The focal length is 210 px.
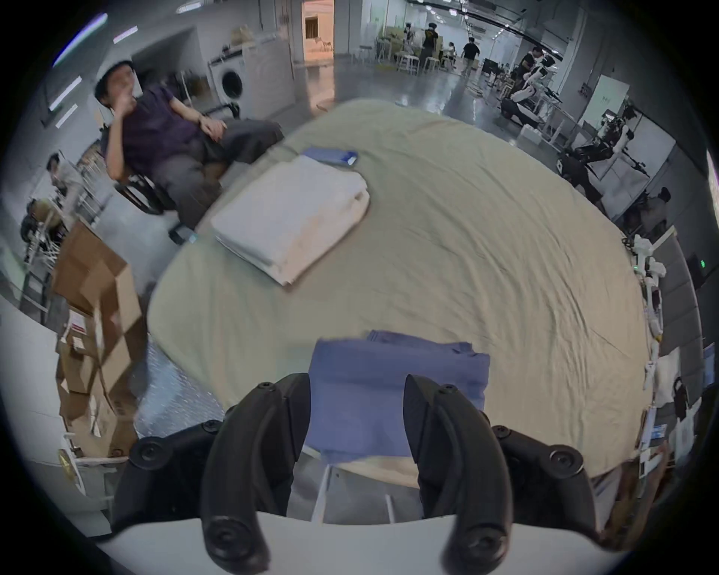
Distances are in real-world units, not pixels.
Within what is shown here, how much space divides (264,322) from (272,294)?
0.147 ft

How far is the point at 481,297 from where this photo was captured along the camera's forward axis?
32.8cm

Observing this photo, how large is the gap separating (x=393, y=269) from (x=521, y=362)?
0.918ft

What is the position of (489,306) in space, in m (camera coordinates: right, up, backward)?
(0.223, -0.031, -0.323)

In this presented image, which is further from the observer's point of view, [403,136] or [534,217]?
[403,136]

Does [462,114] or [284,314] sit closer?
[284,314]

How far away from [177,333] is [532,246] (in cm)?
76.0

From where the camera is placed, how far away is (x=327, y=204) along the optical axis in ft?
1.083

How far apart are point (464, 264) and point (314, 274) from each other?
0.863 feet

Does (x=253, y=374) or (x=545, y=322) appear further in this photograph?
(x=545, y=322)

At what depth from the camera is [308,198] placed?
0.334m

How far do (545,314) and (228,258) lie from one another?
2.032 ft

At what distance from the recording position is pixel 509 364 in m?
0.282

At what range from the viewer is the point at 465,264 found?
353mm

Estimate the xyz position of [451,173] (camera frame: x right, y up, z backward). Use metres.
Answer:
(0.236, 0.297, -0.467)

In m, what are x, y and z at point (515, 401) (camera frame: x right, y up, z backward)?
(0.258, -0.187, -0.256)

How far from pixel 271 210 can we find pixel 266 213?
0.033ft

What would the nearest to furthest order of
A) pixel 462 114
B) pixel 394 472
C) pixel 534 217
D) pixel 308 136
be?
pixel 394 472
pixel 534 217
pixel 308 136
pixel 462 114

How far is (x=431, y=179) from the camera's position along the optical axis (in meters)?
0.448

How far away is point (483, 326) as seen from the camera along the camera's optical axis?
0.307 metres

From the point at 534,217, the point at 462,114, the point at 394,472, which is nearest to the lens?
the point at 394,472

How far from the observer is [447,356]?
0.279 metres

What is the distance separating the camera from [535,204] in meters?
0.459
